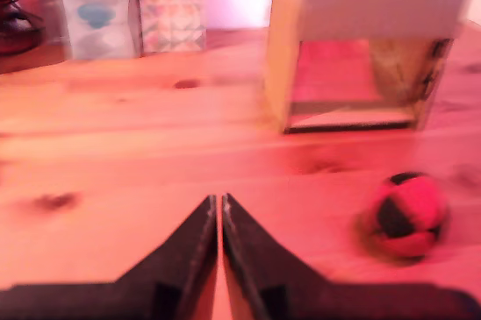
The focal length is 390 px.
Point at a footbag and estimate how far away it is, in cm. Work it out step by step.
Pixel: (407, 214)
Edge pixels: (386, 251), (432, 179)
Size in pixels = √((432 − 386)² + (251 − 179)²) = 85 px
True size ≈ 6.3 cm
Depth = focal length × true size / size in pixels = 390 × 6.3 / 85 = 28.9 cm
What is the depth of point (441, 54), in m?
0.39
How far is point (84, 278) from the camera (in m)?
0.28
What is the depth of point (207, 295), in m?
0.10
